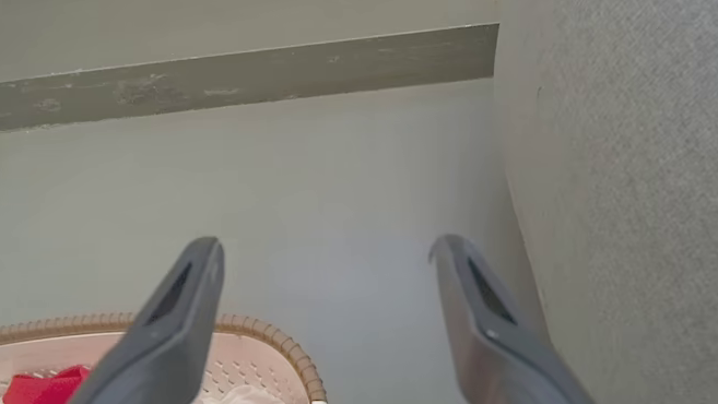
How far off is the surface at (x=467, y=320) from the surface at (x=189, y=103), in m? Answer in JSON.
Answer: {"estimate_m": 0.605}
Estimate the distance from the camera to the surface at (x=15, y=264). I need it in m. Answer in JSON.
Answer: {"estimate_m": 0.511}
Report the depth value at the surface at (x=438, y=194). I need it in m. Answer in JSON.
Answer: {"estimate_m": 0.525}
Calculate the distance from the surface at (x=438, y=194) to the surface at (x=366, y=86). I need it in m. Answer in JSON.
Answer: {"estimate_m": 0.180}
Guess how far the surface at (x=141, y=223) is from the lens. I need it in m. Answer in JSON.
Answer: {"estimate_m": 0.531}
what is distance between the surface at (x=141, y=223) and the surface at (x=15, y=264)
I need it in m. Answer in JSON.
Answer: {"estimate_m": 0.134}
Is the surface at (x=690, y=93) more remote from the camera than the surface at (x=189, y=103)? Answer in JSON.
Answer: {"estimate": false}
